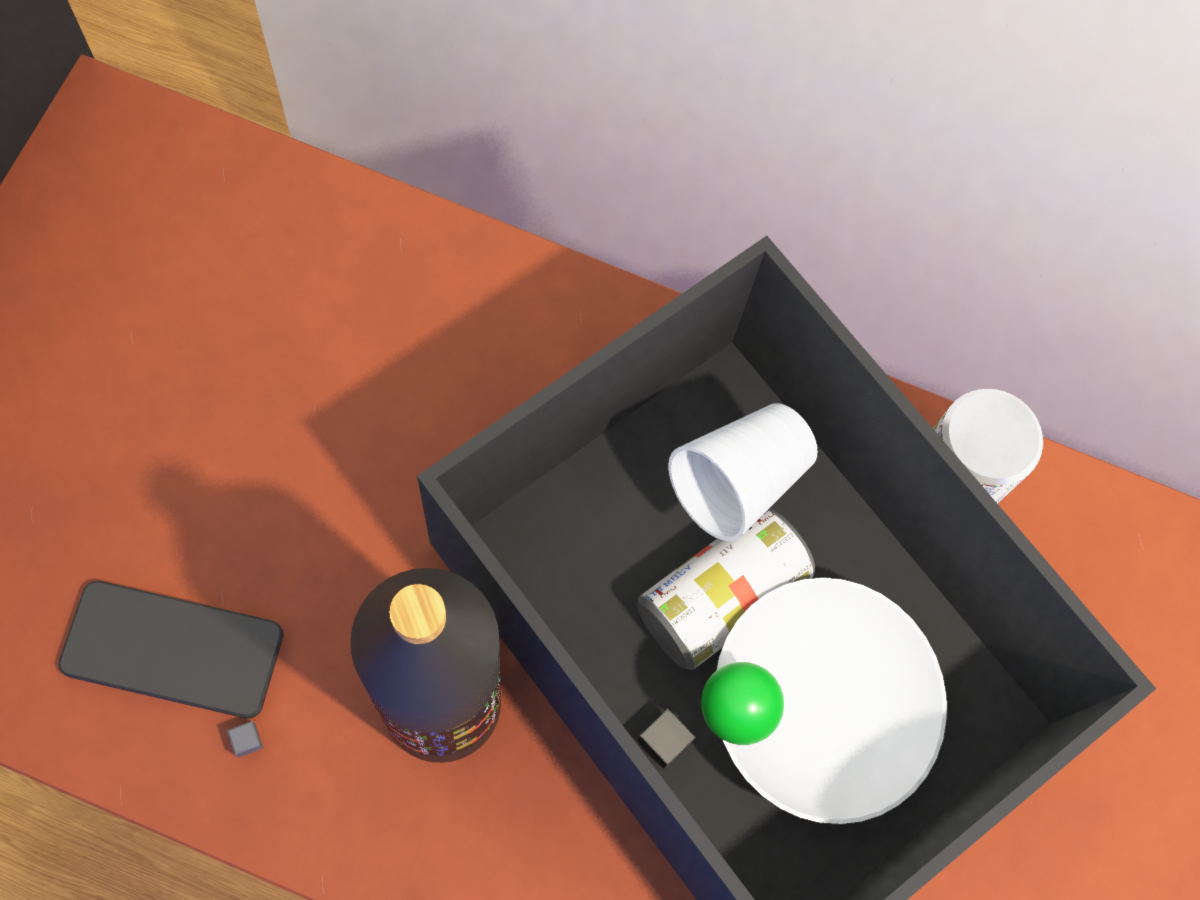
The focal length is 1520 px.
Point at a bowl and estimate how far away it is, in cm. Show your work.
Pixel: (840, 700)
Opposite edges: (822, 578), (843, 823)
Span in the image = √((843 − 822)² + (823 − 578)²) = 246 px
True span ≈ 17.4 cm
Depth = focal length × true span ÷ span in the image = 1520 × 17.4 ÷ 246 = 107.5 cm
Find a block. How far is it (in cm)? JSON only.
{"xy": [245, 739], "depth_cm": 108.8}
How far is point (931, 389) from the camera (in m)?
1.832
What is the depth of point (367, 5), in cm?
154.8
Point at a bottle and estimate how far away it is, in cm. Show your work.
Pixel: (430, 662)
Opposite edges: (369, 696), (497, 632)
Span in the image = √((497 − 369)² + (696 − 632)²) = 143 px
True span ≈ 8.4 cm
Depth = focal length × true span ÷ span in the image = 1520 × 8.4 ÷ 143 = 89.3 cm
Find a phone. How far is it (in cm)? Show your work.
Pixel: (171, 649)
Opposite edges: (71, 625), (272, 672)
Span in the image = √((272 − 71)² + (672 − 625)²) = 206 px
True span ≈ 15.2 cm
Depth = focal length × true span ÷ span in the image = 1520 × 15.2 ÷ 206 = 112.2 cm
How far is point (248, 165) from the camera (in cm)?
125.4
